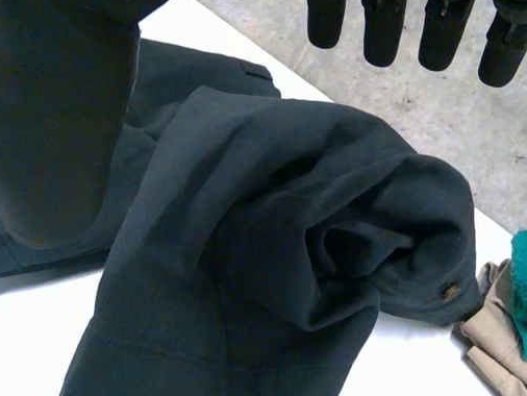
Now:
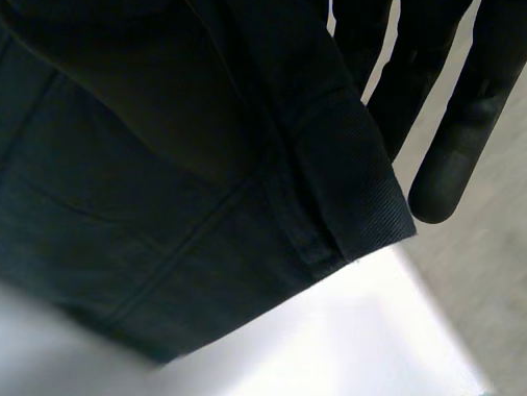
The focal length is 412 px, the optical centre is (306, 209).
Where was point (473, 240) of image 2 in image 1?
[468, 107]
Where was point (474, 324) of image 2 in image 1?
[493, 184]
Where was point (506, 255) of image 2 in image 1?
[502, 109]
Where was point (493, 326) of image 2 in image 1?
[510, 179]
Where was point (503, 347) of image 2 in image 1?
[525, 193]
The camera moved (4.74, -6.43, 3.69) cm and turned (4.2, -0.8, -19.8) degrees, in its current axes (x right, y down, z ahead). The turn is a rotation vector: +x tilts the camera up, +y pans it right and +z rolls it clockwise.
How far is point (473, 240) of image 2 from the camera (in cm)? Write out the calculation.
Match in image 1: (468, 107)
Lens distortion: small
With the camera's turn undone = (468, 107) rotated by (-4.2, 0.8, 19.8) degrees = (493, 199)
Parallax in y = 199 − 240 = -41 px
Pixels from centre = 199 − 209 = -10 px
Depth = (focal length × move down − pixels from centre × move ahead) ÷ parallax = (412 × (-6.43) − (-10) × 3.69) ÷ (-41) = (-2649.16 − (-36.9)) ÷ (-41) = -2612.26 ÷ (-41) = 63.7 cm
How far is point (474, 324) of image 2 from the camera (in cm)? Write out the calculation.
Match in image 1: (493, 184)
Lens distortion: small
With the camera's turn undone = (493, 184) rotated by (-4.2, 0.8, 19.8) degrees = (493, 280)
Parallax in y = 280 − 324 = -44 px
Pixels from centre = 280 − 209 = 71 px
Depth = (focal length × move down − pixels from centre × move ahead) ÷ parallax = (412 × (-6.43) − 71 × 3.69) ÷ (-44) = (-2649.16 − 261.99) ÷ (-44) = -2911.15 ÷ (-44) = 66.2 cm
